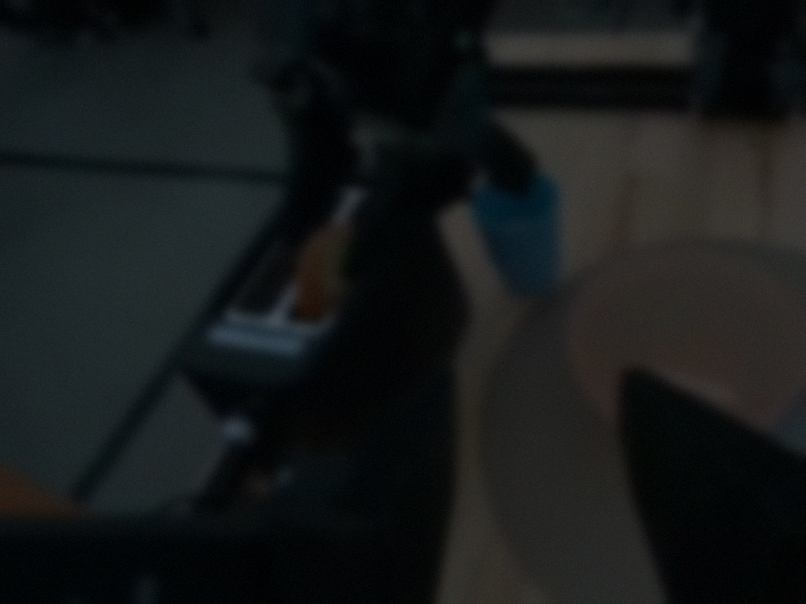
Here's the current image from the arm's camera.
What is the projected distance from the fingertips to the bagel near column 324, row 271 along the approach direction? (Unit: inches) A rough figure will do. 12 inches
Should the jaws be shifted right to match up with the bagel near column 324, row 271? No
